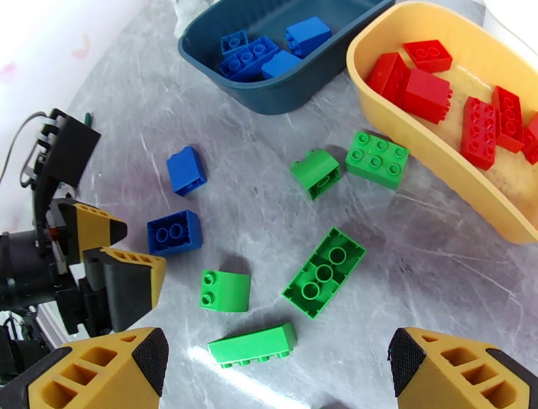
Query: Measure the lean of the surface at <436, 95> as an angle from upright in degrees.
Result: 86 deg.
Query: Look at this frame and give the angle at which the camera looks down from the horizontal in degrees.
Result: 68 deg.
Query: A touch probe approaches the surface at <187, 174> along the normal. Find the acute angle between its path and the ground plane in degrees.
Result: 89 deg.
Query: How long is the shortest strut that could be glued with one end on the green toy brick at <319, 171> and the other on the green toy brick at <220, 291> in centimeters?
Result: 8.1 cm.
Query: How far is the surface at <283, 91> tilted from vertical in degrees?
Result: 10 deg.
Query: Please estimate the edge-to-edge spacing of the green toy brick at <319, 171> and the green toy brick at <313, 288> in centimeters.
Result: 3.1 cm.
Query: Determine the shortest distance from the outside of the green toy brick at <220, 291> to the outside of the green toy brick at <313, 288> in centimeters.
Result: 3.3 cm.
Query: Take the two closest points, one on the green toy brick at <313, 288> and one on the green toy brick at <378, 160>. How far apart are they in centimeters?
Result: 4.7 cm.
